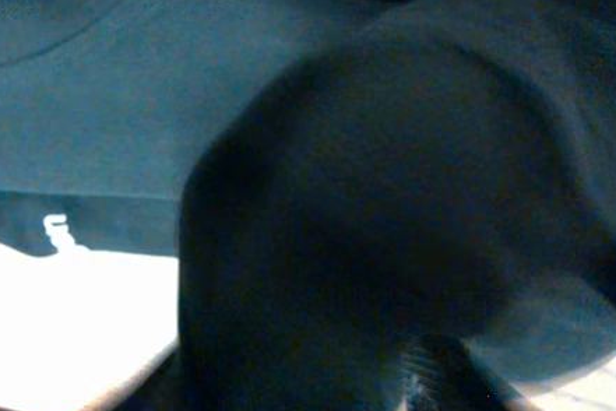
Q1. The white logo: left or right of the hand?
A1. From what I can see, left.

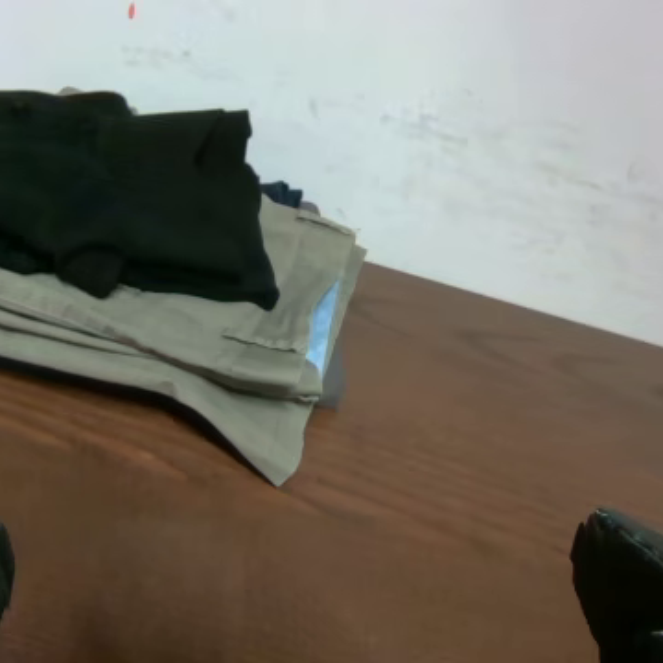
Q2. The black garment seen at (59, 185): left or right of the hand?
A2. From what I can see, left.

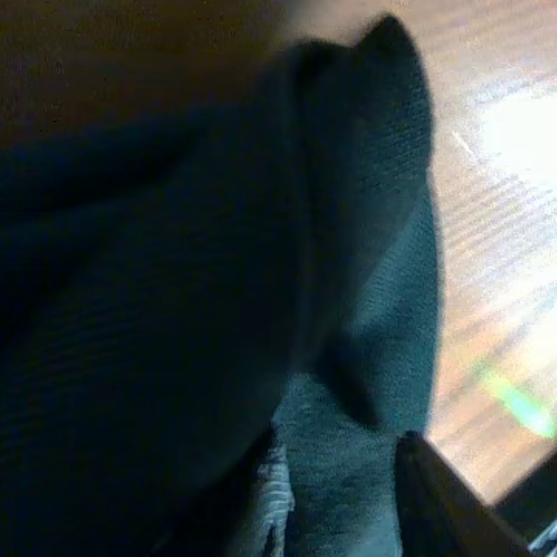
Q3. The black fabric seen at (138, 288): left or right of the hand?
A3. From what I can see, left.

